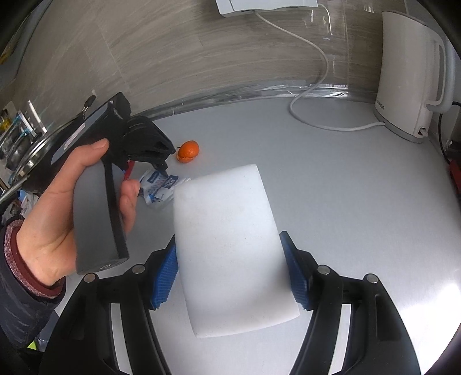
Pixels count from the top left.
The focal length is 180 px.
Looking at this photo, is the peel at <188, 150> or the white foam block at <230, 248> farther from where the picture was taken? That's the peel.
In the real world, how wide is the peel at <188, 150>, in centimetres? I'd estimate 4.4 cm.
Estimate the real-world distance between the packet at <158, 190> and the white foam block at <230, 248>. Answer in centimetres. My estimate is 19.3 cm.
